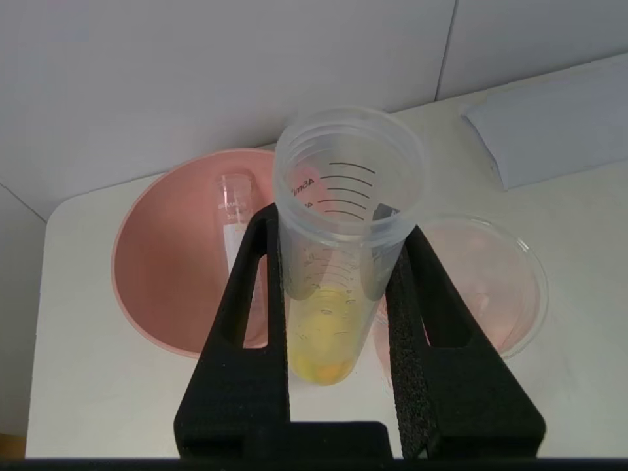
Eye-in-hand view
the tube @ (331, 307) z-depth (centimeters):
11.1
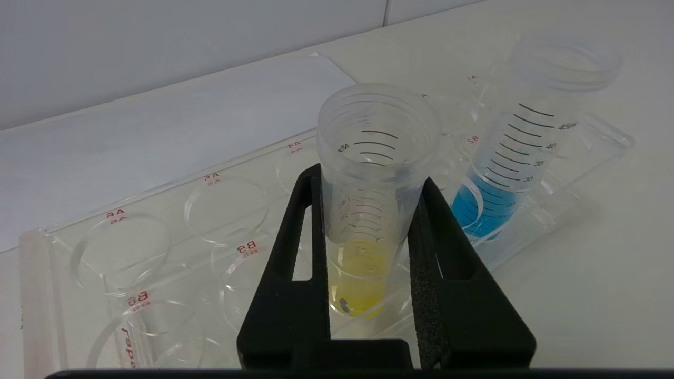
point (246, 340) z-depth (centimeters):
6.6
